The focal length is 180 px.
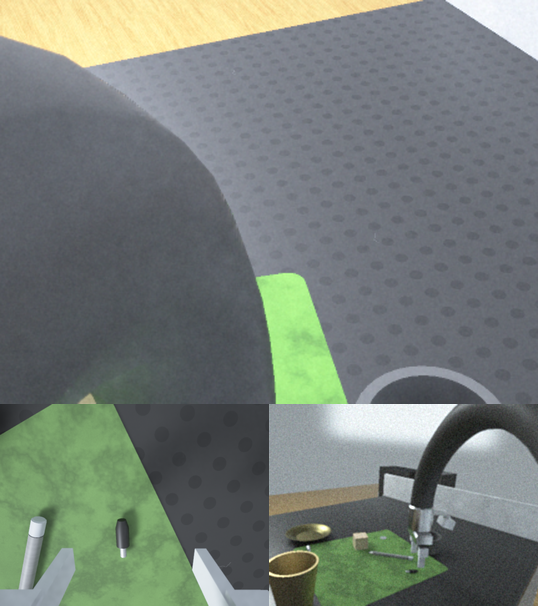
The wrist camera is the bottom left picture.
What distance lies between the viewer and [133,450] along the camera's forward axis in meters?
0.134

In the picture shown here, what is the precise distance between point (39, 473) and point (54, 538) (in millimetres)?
56

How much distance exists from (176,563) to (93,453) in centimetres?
12.0

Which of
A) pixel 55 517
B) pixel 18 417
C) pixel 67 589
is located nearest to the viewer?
pixel 18 417

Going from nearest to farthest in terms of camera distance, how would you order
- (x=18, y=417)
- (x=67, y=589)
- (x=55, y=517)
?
1. (x=18, y=417)
2. (x=55, y=517)
3. (x=67, y=589)

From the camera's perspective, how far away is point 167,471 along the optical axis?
0.461 ft

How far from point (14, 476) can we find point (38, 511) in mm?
32

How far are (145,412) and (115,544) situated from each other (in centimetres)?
10.8

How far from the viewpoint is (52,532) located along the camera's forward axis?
6.01 inches

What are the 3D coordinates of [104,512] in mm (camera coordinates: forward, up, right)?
(149, -6, -25)

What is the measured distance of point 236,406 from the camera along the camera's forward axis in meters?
0.128

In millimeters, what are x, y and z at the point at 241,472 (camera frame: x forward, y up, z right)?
(142, 26, 85)

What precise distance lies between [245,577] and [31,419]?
0.227 metres

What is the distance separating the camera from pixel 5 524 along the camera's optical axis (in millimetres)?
149

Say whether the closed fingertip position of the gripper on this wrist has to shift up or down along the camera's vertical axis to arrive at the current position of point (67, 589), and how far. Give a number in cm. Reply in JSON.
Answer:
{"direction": "down", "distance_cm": 4.8}

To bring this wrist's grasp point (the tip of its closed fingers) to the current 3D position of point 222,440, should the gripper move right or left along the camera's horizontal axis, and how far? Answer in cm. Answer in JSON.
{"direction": "right", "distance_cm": 6.6}

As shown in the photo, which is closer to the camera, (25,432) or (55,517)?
(25,432)

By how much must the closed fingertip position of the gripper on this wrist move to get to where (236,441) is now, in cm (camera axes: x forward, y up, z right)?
(2.7, 8.0, 7.7)

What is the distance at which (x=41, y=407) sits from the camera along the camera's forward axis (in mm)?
125

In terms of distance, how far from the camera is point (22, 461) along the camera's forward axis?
0.134 meters

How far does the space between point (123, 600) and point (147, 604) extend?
2.5 centimetres

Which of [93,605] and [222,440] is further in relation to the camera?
[93,605]

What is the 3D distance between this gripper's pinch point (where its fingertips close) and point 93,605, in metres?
0.105

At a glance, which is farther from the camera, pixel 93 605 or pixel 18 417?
pixel 93 605

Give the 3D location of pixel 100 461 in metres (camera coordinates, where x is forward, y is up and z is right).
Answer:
(0.136, 0.033, -0.026)

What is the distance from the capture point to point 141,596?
176 millimetres

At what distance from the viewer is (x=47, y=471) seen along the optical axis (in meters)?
0.137
